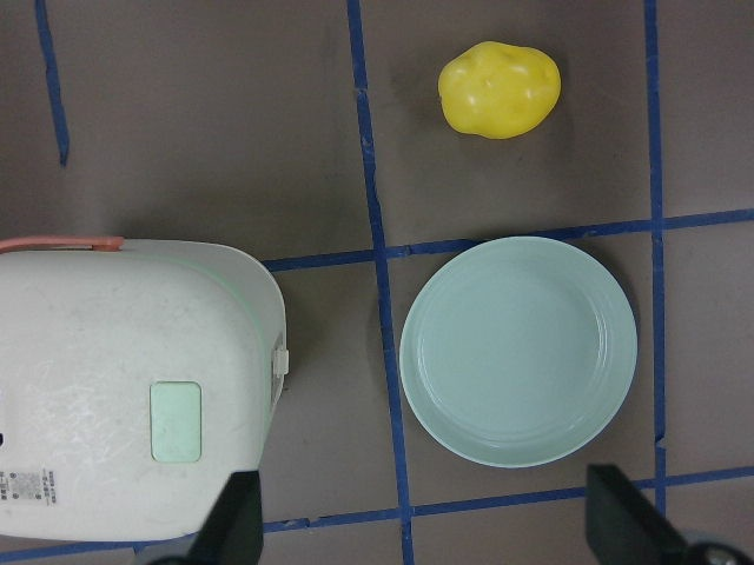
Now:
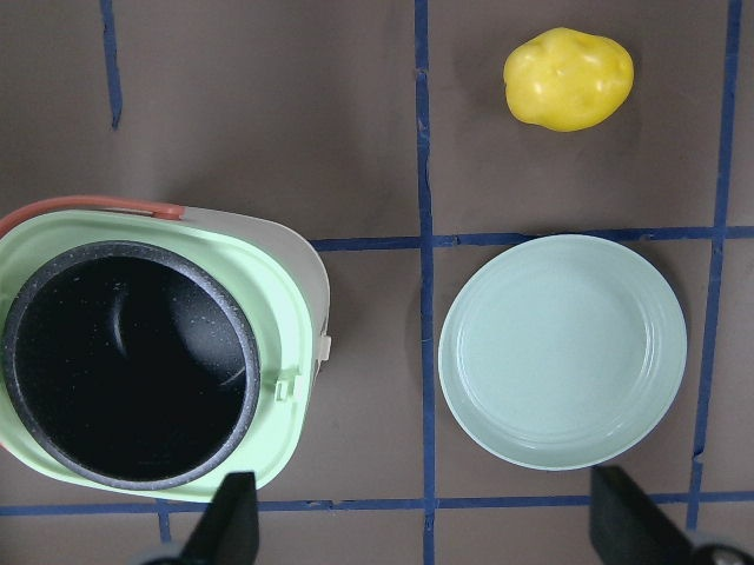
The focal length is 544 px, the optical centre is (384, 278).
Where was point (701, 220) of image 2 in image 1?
[639, 214]
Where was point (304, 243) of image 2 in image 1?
[255, 263]
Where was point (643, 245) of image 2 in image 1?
[587, 241]
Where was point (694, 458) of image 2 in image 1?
[656, 444]
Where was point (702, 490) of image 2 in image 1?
[667, 474]
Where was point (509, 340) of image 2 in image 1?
[467, 344]
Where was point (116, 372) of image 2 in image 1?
hidden
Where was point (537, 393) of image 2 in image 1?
[500, 393]
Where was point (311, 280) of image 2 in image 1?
[262, 297]
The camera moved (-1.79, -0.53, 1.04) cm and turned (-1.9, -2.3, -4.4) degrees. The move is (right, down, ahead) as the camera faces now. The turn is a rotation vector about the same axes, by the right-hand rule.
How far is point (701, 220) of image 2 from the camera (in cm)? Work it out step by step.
Same point in image 1: (639, 214)
Lens distortion: small
Corrected for the turn = (639, 214) rotated by (1.9, 2.3, 4.4) degrees = (672, 215)
Disparity in x = 672 - 701 = -29 px
Pixels from centre = 672 - 384 = 288 px
Depth = (focal length * move right - pixels from centre * move ahead) / disparity = (544 * (-1.79) - 288 * 1.04) / (-29) = (-973.76 - 299.52) / (-29) = -1273.28 / (-29) = 43.9 cm
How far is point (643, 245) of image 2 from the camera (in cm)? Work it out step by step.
Same point in image 1: (587, 241)
Lens distortion: small
Corrected for the turn = (587, 241) rotated by (1.9, 2.3, 4.4) degrees = (616, 239)
Disparity in x = 616 - 643 = -27 px
Pixels from centre = 616 - 384 = 232 px
Depth = (focal length * move right - pixels from centre * move ahead) / disparity = (544 * (-1.79) - 232 * 1.04) / (-27) = (-973.76 - 241.28) / (-27) = -1215.04 / (-27) = 45.0 cm
